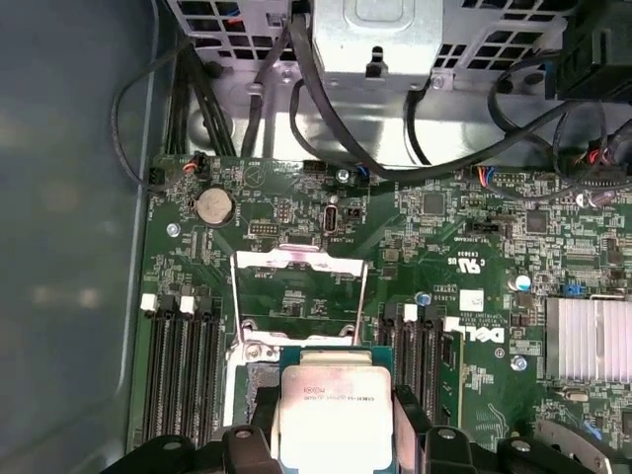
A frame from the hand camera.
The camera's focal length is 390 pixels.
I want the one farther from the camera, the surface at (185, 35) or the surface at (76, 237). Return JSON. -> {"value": "surface at (185, 35)"}
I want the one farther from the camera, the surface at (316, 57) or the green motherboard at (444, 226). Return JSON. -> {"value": "green motherboard at (444, 226)"}
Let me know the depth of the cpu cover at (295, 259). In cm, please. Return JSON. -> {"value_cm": 21.8}
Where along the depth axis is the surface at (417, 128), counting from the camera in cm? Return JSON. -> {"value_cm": 23.9}
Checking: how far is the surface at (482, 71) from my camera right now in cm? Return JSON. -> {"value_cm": 23.5}
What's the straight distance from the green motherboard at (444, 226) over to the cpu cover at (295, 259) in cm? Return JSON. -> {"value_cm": 8.6}
